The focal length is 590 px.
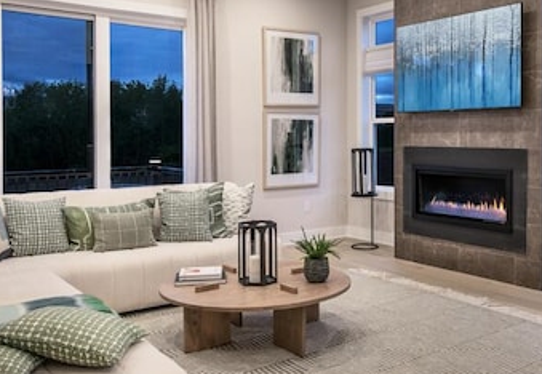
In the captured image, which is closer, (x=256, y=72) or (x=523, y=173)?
(x=523, y=173)

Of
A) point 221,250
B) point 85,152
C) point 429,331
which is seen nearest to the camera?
point 429,331

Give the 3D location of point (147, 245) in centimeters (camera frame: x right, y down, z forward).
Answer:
(-90, 43, 447)

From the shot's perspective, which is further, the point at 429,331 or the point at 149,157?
the point at 149,157

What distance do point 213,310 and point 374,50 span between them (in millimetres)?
4577

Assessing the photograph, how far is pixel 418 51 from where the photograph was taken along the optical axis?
562 cm

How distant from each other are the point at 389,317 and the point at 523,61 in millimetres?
2411

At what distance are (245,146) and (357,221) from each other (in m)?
1.76

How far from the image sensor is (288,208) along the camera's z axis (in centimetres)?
678

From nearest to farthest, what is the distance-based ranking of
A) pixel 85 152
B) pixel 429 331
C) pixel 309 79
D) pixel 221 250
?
pixel 429 331, pixel 221 250, pixel 85 152, pixel 309 79

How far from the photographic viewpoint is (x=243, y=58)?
637 cm

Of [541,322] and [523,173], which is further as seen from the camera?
[523,173]

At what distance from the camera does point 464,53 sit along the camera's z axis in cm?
514

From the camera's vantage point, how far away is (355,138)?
7.12 metres

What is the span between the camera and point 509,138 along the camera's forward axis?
193 inches

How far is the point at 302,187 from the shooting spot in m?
6.87

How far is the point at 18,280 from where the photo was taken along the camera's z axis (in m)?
3.39

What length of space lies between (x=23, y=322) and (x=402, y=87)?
4562mm

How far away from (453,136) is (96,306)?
12.3 ft

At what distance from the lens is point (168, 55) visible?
239 inches

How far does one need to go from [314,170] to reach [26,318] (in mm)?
5044

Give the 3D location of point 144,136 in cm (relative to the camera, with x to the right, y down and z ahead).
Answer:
(-122, -49, 593)

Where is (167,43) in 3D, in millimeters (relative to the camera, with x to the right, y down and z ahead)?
(-1029, -1435, 6055)
